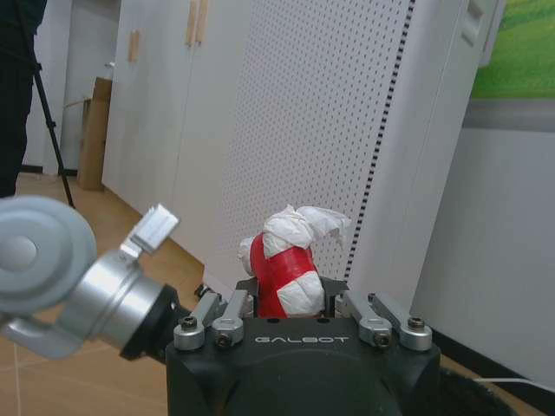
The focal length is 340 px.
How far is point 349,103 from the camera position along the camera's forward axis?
67.7 centimetres

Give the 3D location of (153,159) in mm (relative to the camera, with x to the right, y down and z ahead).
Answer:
(-564, -245, 1602)

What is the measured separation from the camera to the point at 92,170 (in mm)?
2426

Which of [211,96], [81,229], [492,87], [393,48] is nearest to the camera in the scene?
[81,229]

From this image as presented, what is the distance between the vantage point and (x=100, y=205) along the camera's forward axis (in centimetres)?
202.3

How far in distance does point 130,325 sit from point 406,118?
57.0 cm

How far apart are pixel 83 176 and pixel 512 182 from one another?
251.5 cm

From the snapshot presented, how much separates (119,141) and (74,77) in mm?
1169

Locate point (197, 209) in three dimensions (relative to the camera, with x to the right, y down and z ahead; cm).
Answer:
(-27.7, -0.5, 124.2)

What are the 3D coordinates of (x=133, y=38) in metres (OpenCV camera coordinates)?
(-0.800, -0.992, 1.937)

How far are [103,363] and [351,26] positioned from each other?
0.87 metres

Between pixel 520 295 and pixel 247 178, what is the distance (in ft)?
2.60

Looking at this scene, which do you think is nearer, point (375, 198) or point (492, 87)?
point (375, 198)

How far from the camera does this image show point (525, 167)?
89.2 cm

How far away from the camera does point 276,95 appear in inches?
33.42

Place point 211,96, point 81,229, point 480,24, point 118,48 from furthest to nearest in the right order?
point 118,48, point 211,96, point 480,24, point 81,229

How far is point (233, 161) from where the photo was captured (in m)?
0.99

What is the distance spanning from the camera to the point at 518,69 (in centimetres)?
91.5

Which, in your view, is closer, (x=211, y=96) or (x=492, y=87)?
(x=492, y=87)

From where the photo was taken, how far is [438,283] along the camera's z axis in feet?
3.47

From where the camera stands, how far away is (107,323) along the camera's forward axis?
0.837 ft

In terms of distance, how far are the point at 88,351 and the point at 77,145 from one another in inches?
103.53

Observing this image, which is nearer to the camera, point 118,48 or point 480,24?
point 480,24
